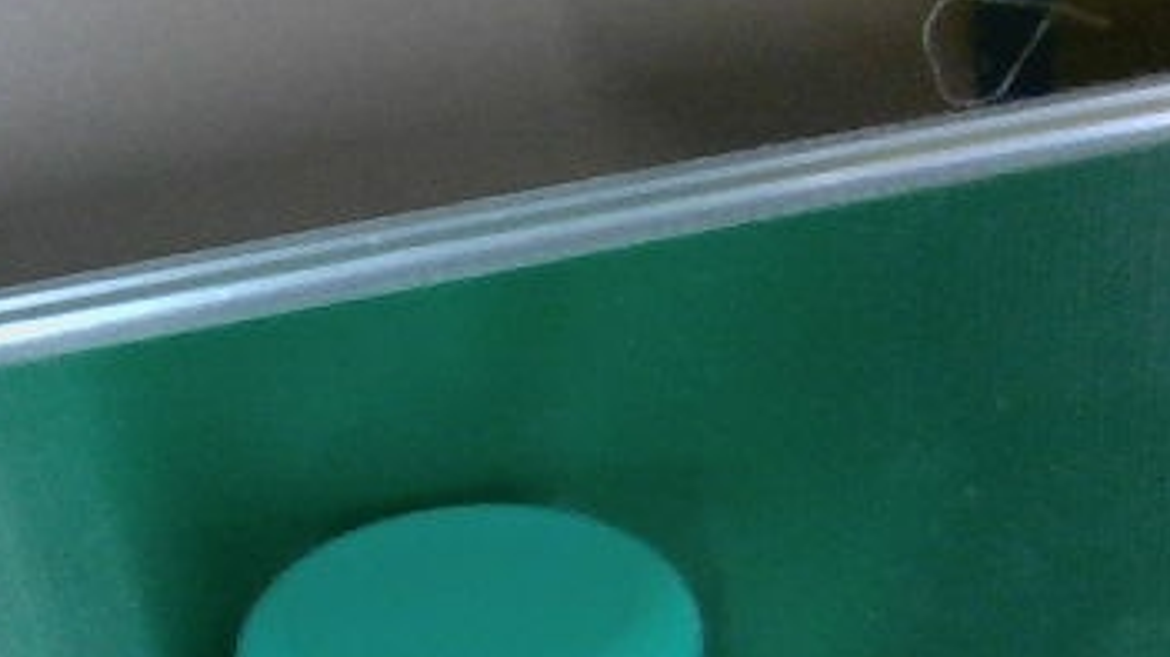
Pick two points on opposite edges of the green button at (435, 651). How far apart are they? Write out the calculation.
Physical size: about 4.0 cm
Opposite edges: (238, 651), (701, 651)
Size in the image = 701 - 238 = 463 px
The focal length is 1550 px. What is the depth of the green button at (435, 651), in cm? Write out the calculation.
Depth = focal length * physical size / size in the image = 1550 * 4.0 / 463 = 13.4 cm
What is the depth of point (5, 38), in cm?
19.8
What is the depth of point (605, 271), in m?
0.142
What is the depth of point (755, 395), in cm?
14.6
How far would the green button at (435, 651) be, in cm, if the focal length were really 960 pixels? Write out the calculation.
Depth = focal length * physical size / size in the image = 960 * 4.0 / 463 = 8.3 cm
